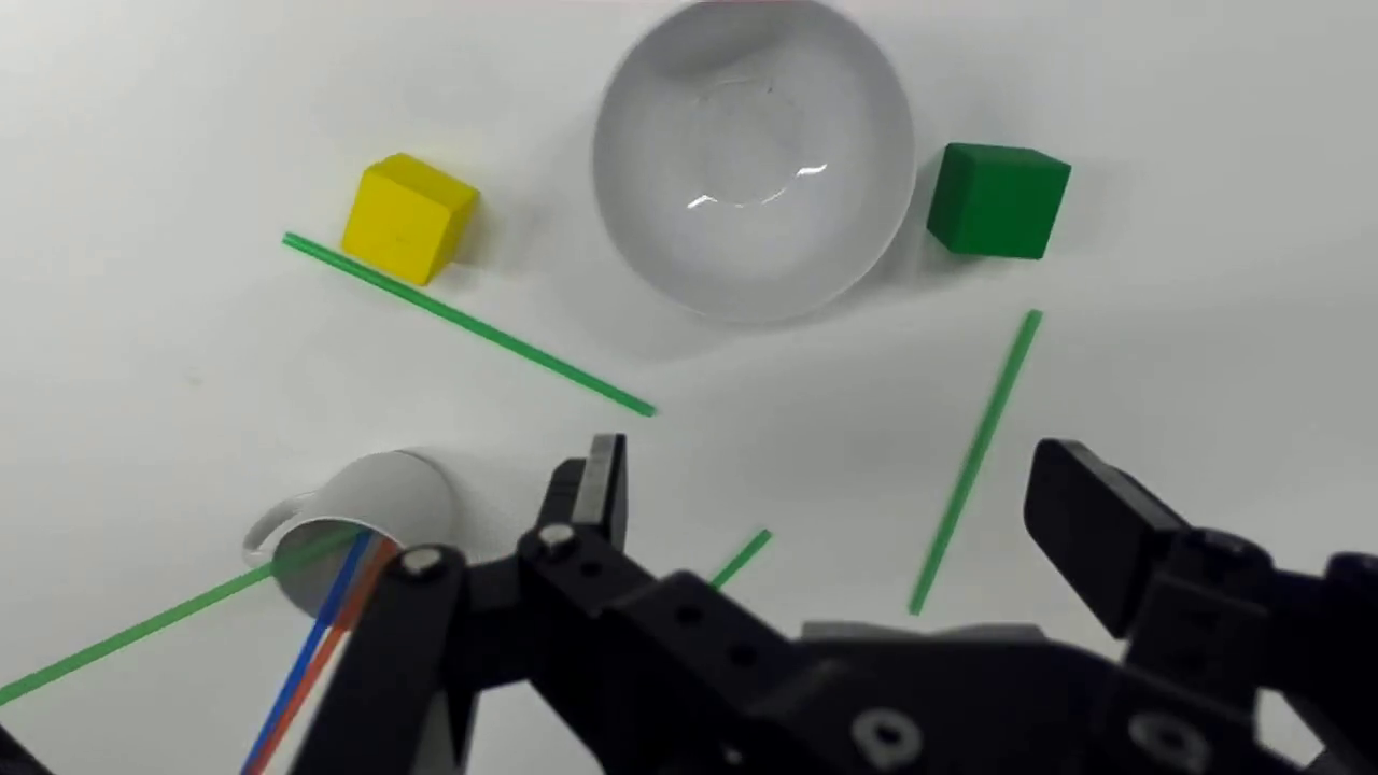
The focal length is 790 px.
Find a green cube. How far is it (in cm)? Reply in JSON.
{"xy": [998, 203], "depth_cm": 39.6}
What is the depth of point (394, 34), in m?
0.41
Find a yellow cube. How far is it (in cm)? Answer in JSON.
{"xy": [407, 222], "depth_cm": 40.8}
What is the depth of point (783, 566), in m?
0.56
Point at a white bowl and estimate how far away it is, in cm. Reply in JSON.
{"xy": [749, 160], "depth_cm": 42.5}
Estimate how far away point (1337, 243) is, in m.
0.45
